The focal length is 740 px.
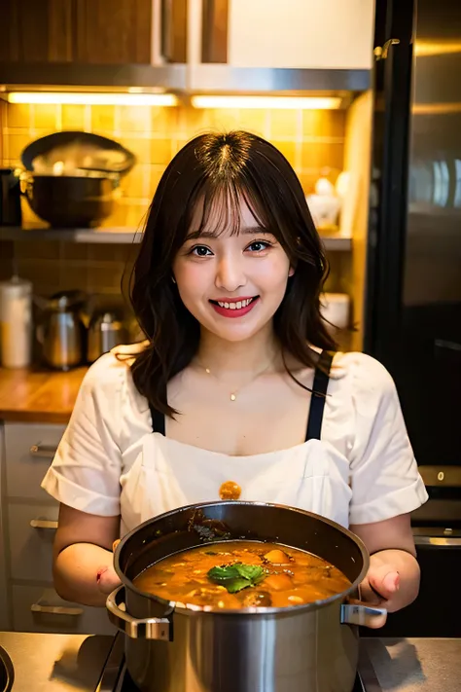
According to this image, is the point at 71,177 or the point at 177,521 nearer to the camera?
the point at 177,521

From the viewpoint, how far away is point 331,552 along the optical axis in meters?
0.84

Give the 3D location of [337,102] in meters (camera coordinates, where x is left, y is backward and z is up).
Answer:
(-0.33, -2.31, 0.76)

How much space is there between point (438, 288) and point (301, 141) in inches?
33.0

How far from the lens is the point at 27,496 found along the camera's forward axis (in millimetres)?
2051

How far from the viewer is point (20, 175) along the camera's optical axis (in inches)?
90.9

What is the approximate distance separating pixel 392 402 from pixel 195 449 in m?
0.35

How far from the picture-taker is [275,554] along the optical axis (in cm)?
88

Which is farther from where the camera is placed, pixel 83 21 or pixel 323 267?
pixel 83 21

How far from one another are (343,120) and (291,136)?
179 millimetres

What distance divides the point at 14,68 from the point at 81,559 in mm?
1537

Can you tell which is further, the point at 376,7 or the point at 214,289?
the point at 376,7

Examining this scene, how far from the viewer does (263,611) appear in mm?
608

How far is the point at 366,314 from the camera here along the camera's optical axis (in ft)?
6.58

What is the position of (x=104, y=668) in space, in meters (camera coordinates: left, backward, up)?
(0.14, -0.84, -0.36)

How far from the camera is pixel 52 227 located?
2299mm

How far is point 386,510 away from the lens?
121cm

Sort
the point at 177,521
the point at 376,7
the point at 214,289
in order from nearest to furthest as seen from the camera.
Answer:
the point at 177,521
the point at 214,289
the point at 376,7

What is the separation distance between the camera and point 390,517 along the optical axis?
3.98ft

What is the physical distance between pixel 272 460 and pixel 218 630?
617 millimetres

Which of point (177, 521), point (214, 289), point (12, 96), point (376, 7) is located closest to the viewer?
point (177, 521)

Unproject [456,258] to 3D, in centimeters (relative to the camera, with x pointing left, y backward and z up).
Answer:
(-57, -189, 22)

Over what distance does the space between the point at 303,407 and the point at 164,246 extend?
373mm
